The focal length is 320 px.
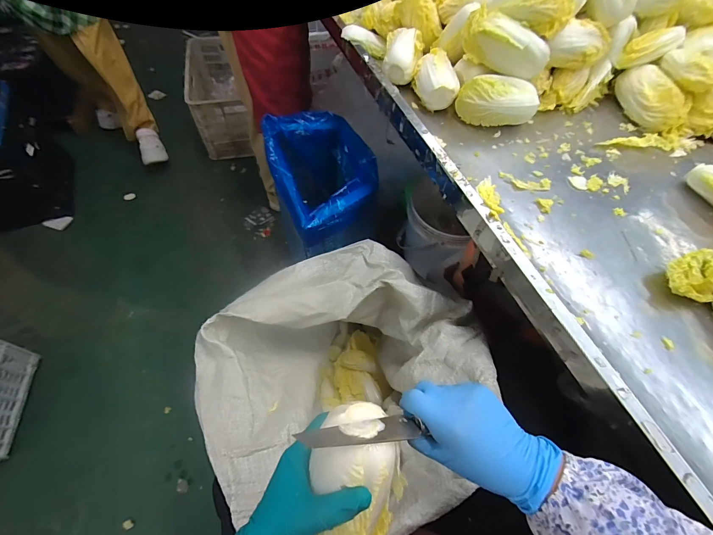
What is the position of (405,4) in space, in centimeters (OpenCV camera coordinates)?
(10.0, -53.6, 65.6)

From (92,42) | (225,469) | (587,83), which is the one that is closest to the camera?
(225,469)

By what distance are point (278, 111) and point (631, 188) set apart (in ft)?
3.29

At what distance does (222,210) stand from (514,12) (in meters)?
1.37

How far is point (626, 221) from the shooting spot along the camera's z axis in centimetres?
50.3

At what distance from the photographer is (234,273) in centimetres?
143.9

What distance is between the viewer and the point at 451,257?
2.855 ft

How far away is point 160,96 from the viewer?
215.2cm

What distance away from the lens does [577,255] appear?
0.47m

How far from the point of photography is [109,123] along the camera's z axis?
76.68 inches

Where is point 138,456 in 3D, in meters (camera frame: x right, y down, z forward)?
(-0.689, 0.599, 1.020)

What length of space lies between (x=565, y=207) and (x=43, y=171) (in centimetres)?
202.5

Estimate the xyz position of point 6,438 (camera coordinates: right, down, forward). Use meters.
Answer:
(-1.105, 0.540, 1.018)

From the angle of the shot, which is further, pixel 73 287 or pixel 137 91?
pixel 137 91

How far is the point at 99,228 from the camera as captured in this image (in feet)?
5.17

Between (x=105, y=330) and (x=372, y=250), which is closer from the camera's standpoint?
(x=372, y=250)

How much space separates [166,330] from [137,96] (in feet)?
4.03

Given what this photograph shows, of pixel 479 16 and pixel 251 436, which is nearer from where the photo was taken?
pixel 251 436

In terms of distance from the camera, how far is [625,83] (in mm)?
647

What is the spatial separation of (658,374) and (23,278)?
215.8 cm

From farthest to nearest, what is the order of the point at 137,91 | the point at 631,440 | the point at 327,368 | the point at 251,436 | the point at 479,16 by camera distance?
the point at 137,91 > the point at 327,368 > the point at 479,16 > the point at 251,436 > the point at 631,440

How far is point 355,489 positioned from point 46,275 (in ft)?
6.17

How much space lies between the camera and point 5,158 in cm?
131.4
